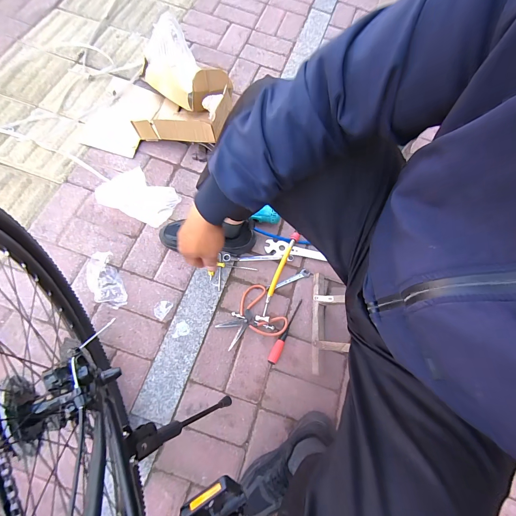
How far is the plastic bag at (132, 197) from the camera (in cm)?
84.9
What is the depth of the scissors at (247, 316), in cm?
79.1
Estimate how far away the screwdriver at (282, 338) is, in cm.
79.2
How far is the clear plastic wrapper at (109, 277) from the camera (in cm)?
74.7
